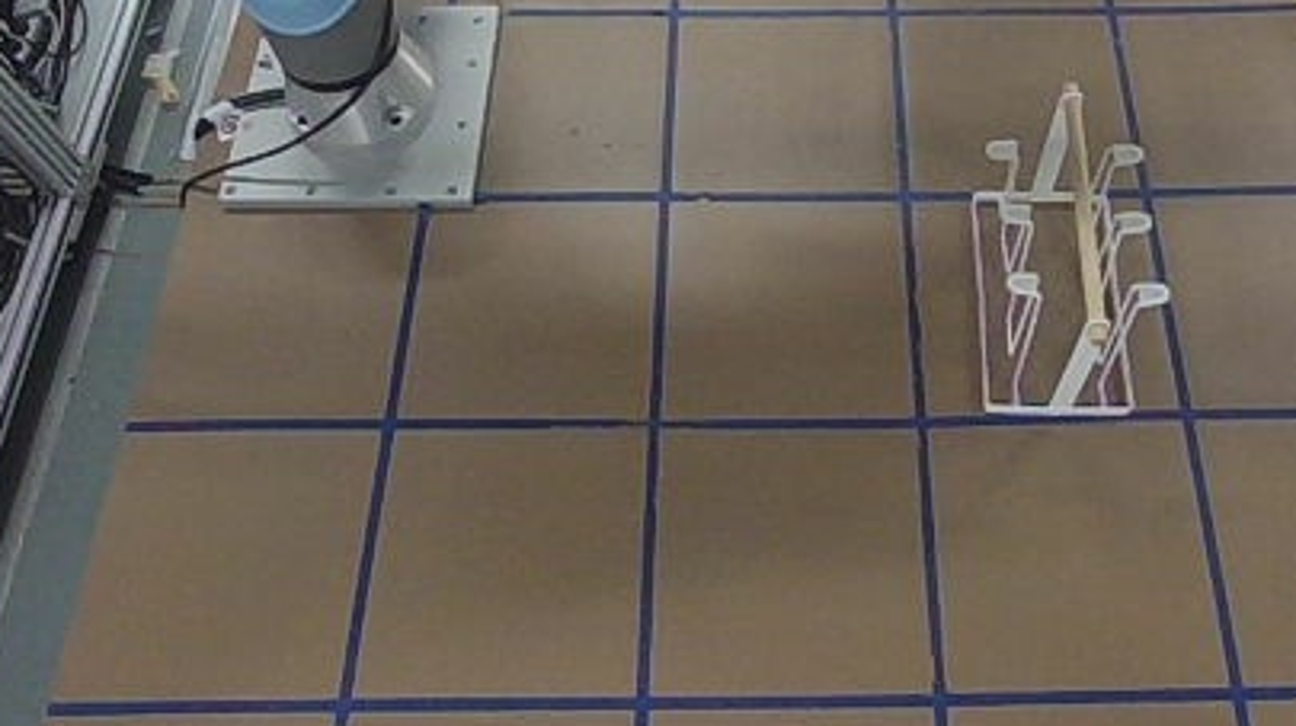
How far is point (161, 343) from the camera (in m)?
1.10
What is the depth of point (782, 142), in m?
1.22
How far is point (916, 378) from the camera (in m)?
1.08
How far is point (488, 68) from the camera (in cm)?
125.6
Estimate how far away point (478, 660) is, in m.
0.96
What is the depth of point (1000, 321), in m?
1.10
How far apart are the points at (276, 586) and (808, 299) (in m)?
0.53
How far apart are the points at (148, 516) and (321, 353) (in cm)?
19.6
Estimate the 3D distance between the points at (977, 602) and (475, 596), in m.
0.42
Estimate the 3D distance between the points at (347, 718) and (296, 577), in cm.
12.8
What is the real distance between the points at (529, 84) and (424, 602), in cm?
54.3
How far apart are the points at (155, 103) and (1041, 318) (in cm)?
187.1
